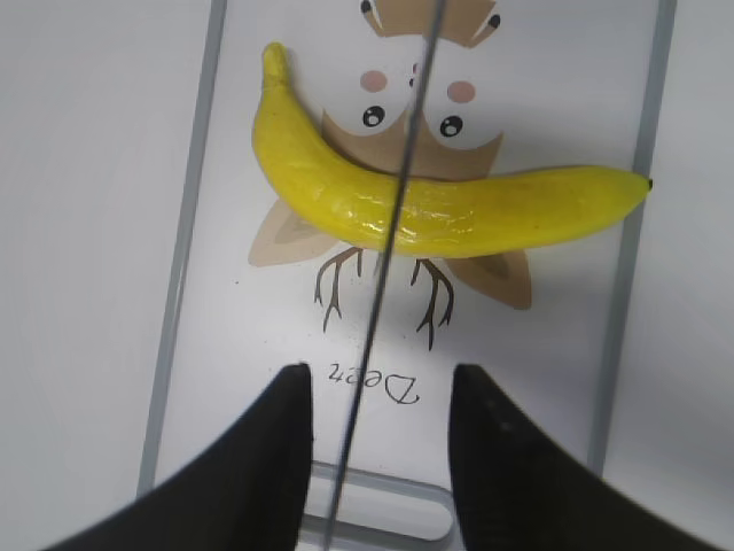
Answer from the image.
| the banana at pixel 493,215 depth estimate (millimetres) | 238 |
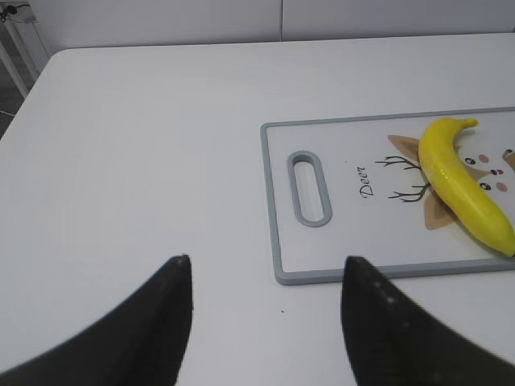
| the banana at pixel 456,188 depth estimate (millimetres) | 401 |
